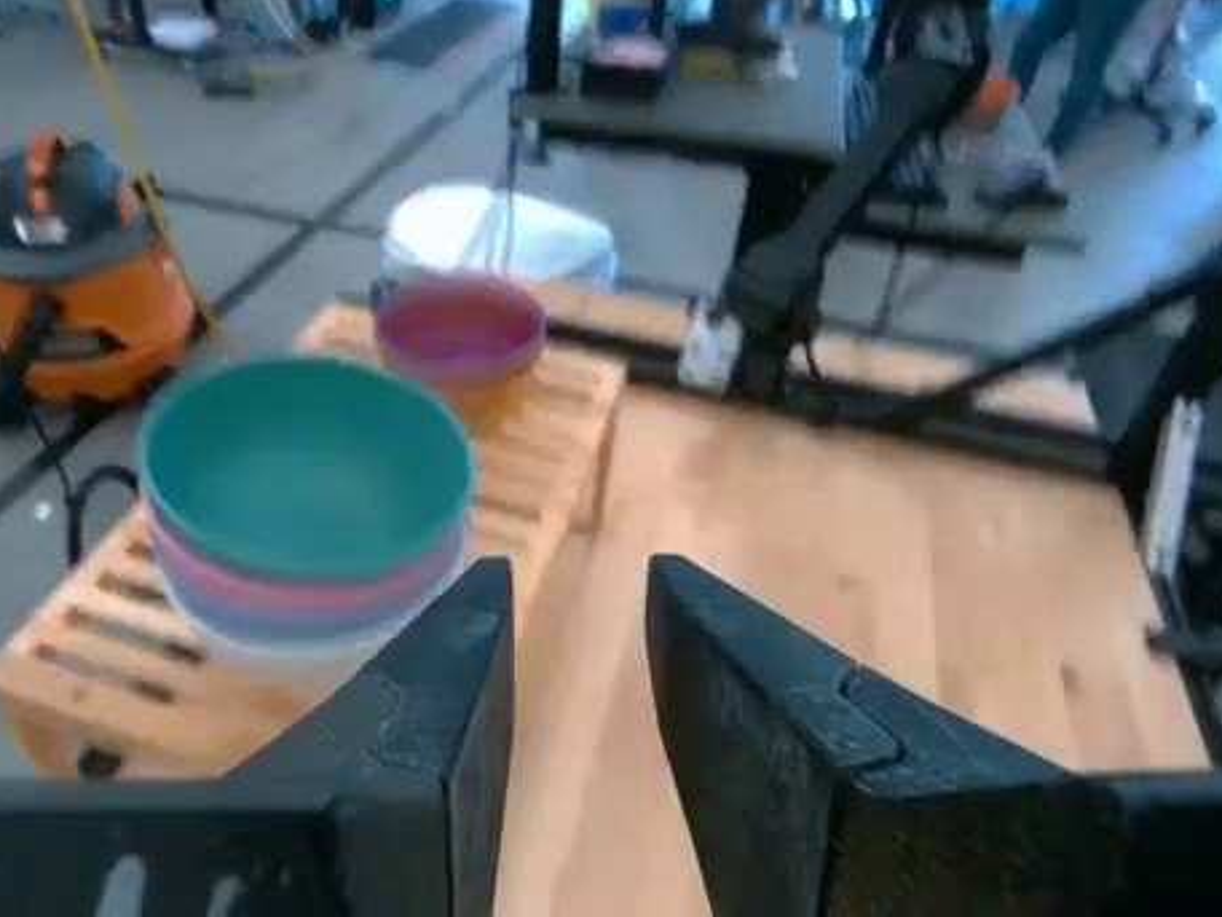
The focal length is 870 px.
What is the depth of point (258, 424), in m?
0.430
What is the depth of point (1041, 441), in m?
0.872
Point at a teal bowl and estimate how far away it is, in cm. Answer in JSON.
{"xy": [306, 470], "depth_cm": 44.0}
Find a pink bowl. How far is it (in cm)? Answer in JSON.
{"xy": [282, 596], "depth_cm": 34.8}
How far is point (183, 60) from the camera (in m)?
4.263
